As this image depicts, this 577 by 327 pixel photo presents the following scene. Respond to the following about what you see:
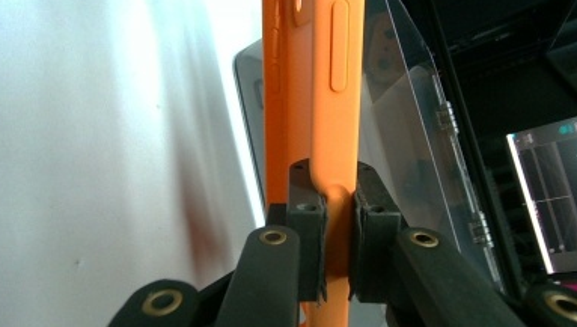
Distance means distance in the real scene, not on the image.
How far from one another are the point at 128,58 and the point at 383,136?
12.0 centimetres

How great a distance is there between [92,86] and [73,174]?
36mm

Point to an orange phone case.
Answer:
(317, 101)

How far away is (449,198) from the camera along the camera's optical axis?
299mm

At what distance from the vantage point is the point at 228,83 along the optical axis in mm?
197

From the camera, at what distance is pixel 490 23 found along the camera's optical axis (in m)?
1.057

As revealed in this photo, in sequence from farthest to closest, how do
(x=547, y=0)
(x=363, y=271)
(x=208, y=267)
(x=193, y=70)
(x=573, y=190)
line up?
(x=573, y=190) > (x=547, y=0) > (x=193, y=70) > (x=208, y=267) > (x=363, y=271)

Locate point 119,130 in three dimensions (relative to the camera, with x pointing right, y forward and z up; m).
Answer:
(-0.067, 0.132, 0.013)

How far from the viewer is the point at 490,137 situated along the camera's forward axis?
1.244 meters

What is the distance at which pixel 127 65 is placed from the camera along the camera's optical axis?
0.142 metres

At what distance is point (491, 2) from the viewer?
1.039 m

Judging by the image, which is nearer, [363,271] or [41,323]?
[363,271]

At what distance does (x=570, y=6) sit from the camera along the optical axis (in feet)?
3.344

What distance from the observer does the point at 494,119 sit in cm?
126.1

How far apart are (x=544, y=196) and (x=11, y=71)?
62.06 inches

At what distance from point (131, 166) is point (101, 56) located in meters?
0.047

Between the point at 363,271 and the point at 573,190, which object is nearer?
the point at 363,271

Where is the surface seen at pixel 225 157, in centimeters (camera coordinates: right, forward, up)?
(-3.4, 17.7, 0.3)
